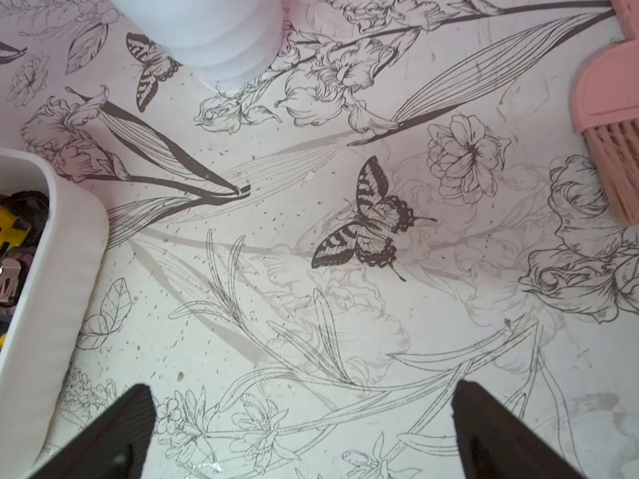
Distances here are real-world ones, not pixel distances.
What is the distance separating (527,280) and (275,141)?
20.5 centimetres

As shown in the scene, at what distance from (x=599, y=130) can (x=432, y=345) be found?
169 millimetres

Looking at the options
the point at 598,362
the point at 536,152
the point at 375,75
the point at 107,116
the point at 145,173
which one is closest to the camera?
the point at 598,362

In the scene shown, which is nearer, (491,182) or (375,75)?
(491,182)

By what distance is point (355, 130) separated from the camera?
0.843 ft

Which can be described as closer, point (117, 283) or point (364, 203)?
point (364, 203)

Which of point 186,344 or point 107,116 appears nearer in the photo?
point 186,344

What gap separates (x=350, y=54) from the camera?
271 mm

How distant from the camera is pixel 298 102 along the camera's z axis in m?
0.27

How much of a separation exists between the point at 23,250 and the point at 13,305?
1.69 inches

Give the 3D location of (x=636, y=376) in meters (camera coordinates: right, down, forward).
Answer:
(0.179, 0.072, 0.199)

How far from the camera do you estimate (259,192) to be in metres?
0.26

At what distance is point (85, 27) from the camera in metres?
0.34

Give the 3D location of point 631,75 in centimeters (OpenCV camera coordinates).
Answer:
(20.6, -10.2, 22.0)

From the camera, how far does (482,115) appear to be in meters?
0.24

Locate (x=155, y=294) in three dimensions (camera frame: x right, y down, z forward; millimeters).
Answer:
(-136, 41, 262)

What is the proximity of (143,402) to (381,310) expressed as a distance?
165 mm

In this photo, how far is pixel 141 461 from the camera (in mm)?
91

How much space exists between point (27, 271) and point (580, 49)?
0.46 metres

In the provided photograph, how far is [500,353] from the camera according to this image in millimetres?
212

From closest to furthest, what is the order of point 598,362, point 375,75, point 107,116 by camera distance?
point 598,362 < point 375,75 < point 107,116

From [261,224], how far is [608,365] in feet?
0.77

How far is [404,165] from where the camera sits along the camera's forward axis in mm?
245
